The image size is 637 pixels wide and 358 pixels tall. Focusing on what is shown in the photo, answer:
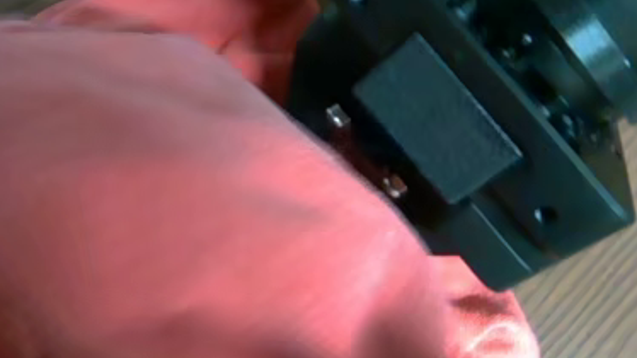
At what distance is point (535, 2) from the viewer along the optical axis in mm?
99

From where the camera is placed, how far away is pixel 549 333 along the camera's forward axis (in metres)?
0.204

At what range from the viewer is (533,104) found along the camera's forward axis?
0.088 metres

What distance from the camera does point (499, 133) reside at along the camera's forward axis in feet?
0.296

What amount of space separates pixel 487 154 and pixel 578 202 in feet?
0.052

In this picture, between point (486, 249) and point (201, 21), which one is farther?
point (201, 21)

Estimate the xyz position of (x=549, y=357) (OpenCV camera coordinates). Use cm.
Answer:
(8.2, 6.4, 20.2)

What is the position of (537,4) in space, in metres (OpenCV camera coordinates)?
(0.039, -0.031, 0.099)

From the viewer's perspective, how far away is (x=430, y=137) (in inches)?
3.74

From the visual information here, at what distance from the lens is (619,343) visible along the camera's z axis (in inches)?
8.22

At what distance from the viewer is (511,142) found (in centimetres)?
9.0

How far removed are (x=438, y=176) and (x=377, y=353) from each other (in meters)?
0.031

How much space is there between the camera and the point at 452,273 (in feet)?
0.530

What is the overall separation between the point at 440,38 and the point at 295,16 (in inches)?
4.22

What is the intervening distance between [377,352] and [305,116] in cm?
6.5

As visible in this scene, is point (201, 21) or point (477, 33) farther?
point (201, 21)

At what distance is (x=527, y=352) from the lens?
6.59 inches

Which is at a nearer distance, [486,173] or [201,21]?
[486,173]

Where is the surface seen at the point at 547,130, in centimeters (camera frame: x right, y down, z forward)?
(3.6, -0.8, 8.8)

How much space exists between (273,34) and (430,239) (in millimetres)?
106
